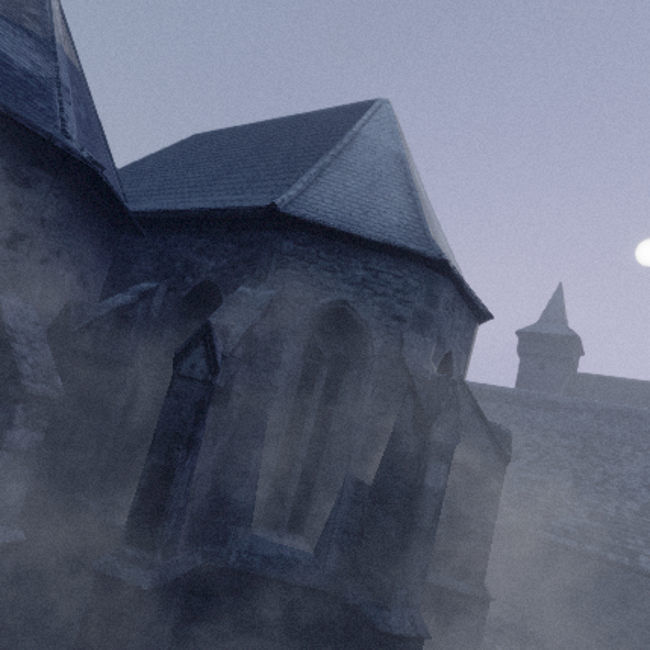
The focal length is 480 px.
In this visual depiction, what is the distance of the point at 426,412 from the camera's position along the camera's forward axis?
6.60 meters

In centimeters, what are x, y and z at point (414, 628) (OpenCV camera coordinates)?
(112, 380, 595)

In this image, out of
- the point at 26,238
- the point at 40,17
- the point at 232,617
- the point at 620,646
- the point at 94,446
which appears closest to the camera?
the point at 232,617

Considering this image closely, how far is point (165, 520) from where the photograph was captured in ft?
18.4

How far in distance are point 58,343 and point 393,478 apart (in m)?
5.53

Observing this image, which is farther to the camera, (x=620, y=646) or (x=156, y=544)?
(x=620, y=646)

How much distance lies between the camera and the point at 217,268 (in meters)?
8.37

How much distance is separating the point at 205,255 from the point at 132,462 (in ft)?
12.3

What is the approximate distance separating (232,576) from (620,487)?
16.9m

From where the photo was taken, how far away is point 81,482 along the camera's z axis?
792 centimetres

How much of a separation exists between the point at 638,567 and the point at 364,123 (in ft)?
50.8

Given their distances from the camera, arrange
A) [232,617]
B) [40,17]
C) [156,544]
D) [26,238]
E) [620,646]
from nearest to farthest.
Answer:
1. [156,544]
2. [232,617]
3. [26,238]
4. [40,17]
5. [620,646]

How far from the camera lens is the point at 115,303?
8.22 metres

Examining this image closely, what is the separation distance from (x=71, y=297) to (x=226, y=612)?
5867 millimetres

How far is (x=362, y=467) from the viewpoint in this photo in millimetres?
7147

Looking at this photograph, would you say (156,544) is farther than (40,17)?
No

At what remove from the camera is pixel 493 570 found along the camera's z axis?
1707 centimetres

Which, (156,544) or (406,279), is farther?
(406,279)

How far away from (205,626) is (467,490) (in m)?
5.27

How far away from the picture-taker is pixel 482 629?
8517 millimetres

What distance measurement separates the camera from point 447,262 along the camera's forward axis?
26.0ft

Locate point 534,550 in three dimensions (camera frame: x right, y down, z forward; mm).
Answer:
(7300, 7877, 16592)

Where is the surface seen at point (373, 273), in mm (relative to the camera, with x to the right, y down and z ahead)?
(777, -815, 7744)
